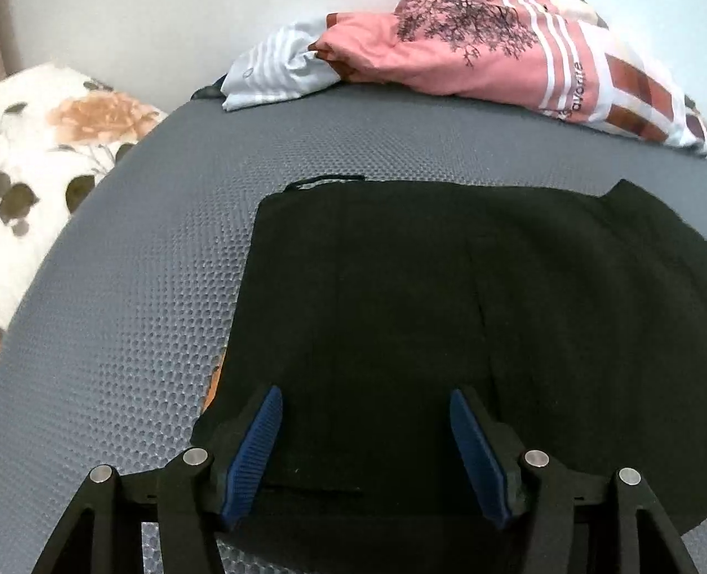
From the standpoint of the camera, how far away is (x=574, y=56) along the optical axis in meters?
0.279

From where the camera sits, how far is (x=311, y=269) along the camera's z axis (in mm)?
157

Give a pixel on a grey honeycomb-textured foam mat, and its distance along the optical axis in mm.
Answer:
(142, 270), 192 mm

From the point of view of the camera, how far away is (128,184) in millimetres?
272

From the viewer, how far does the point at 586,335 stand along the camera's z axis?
5.10 inches

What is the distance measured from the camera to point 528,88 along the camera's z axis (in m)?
0.314

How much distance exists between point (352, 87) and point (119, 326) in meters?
0.394

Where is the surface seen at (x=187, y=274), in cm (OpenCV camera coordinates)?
(-10.0, -0.8, 18.8)

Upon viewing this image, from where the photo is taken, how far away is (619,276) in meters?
0.146

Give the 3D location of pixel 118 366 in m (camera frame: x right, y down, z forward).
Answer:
(-0.126, 0.041, 0.147)

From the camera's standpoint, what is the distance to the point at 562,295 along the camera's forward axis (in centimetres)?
14.5

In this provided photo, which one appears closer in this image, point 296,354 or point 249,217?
point 296,354

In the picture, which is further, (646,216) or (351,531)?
(646,216)

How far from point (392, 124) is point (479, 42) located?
164 millimetres

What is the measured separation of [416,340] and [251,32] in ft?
1.794

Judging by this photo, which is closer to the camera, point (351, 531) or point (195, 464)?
point (195, 464)

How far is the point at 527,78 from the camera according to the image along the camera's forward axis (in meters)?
0.305

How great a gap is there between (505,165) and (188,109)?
0.424 meters
